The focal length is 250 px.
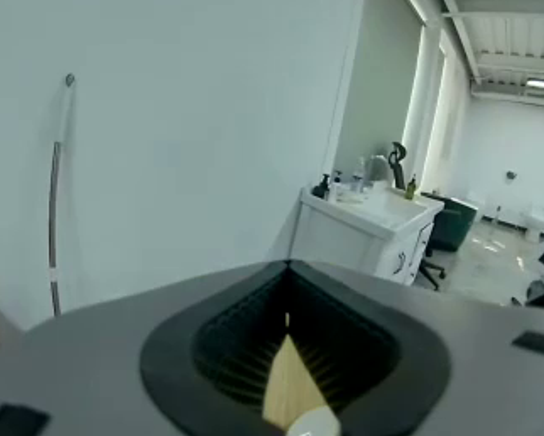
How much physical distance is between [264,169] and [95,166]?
629 mm

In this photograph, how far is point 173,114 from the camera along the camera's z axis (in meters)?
0.72

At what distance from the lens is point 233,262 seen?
1.16 meters

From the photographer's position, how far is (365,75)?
4.779 ft

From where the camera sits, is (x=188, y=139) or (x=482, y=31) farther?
(x=482, y=31)

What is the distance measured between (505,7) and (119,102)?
11.012 ft

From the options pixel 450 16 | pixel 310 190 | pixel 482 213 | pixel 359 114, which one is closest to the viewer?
pixel 310 190

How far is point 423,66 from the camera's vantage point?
210.1cm

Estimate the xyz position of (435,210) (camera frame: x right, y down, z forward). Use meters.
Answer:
(1.049, 0.000, 1.508)

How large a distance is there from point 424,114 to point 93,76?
2.77 m

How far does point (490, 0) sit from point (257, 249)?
3.24 m

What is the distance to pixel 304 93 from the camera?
1028 mm

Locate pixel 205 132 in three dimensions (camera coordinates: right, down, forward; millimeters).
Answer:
(-229, -278, 815)

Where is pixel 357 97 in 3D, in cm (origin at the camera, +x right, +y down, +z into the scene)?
(56.2, -76.8, 147.5)

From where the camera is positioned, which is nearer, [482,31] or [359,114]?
[359,114]

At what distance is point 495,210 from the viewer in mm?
4076

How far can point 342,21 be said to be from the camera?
99.1 centimetres

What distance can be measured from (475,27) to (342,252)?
11.725 feet

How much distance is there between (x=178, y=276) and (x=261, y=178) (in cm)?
50.7

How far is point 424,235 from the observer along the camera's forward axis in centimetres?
155.6

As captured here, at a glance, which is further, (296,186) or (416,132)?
(416,132)

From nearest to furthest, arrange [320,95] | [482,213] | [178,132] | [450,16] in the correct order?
1. [178,132]
2. [320,95]
3. [450,16]
4. [482,213]

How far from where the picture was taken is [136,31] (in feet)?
1.75
